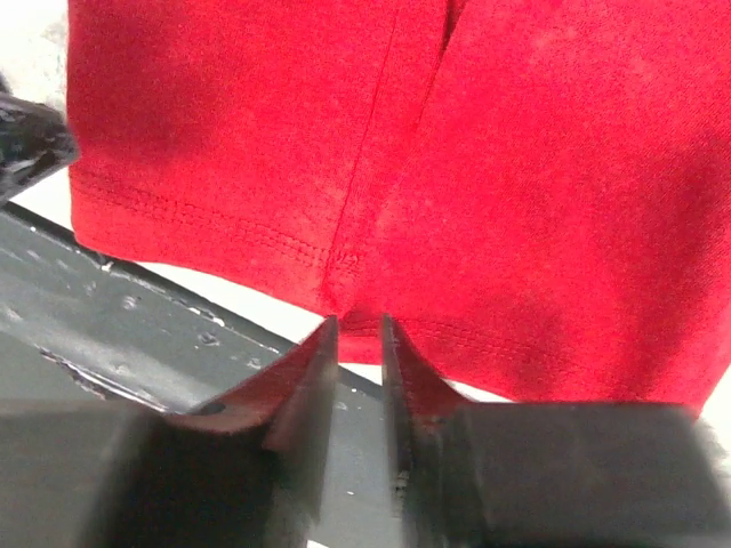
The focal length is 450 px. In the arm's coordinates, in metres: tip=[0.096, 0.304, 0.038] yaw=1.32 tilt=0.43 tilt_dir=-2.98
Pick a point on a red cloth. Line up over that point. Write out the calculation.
Red cloth: pixel (496, 174)
Spot straight below the gripper: (367, 303)
Offset right in the image ≈ 0.039 m
Offset up in the image ≈ 0.048 m
Image right, in the arm's axes = (cos(yaw), sin(yaw)) = (cos(1.32), sin(1.32)) = (0.248, 0.969)
Image up, in the arm's axes = (-sin(yaw), cos(yaw)) = (-0.969, 0.248)
Move = offset right · image right + offset up · image up = 0.039 · (0.248, 0.969) + 0.048 · (-0.969, 0.248) = (-0.037, 0.050) m
Target = tip + move = (0.096, 0.304) + (-0.037, 0.050) = (0.059, 0.354) m
Length of the move = √((-0.037)² + 0.050²) = 0.062 m
Already lined up (within 0.02 m)? 0.062 ≥ 0.02, so no
